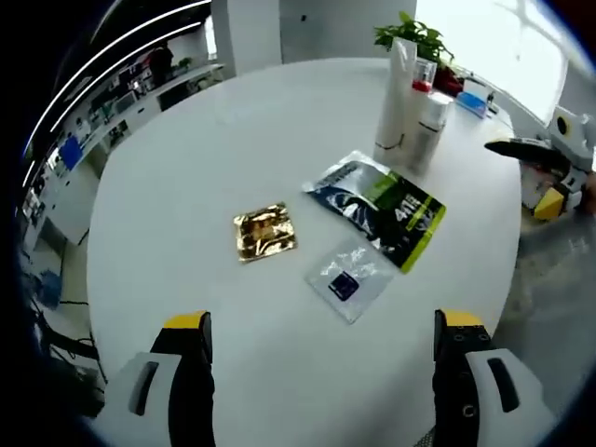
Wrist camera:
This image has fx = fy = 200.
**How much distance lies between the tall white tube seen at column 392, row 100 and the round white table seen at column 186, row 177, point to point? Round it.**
13 inches

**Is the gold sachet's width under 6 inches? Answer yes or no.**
yes

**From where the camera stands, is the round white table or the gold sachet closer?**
the gold sachet

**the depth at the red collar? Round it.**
7 inches

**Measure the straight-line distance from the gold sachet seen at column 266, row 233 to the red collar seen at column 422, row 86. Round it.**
11 inches

